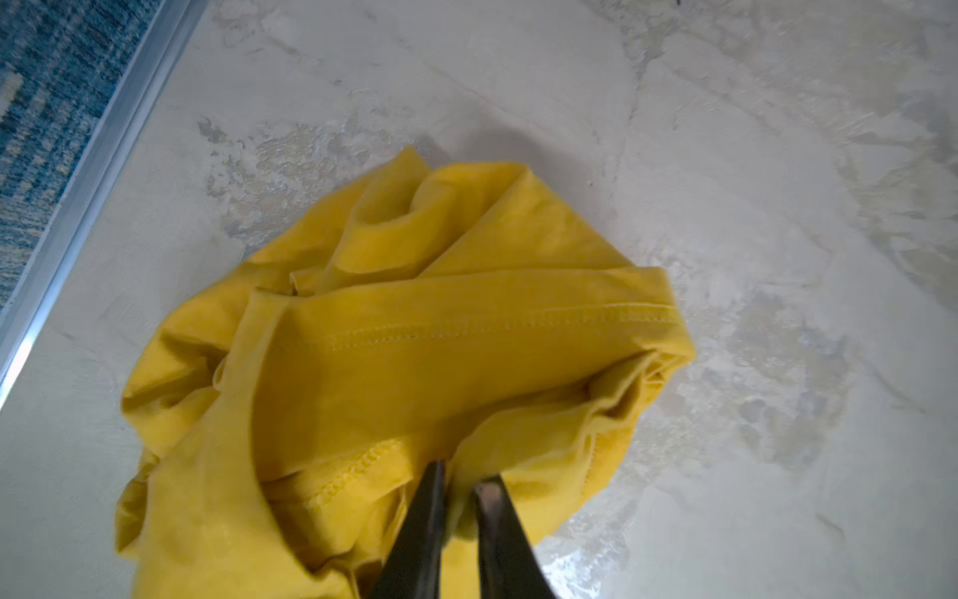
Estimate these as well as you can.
Find the depth of the yellow cloth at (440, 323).
a) 11 cm
b) 19 cm
a

Gripper aimed at the yellow cloth, within 4.4 cm?
a) Yes
b) No
a

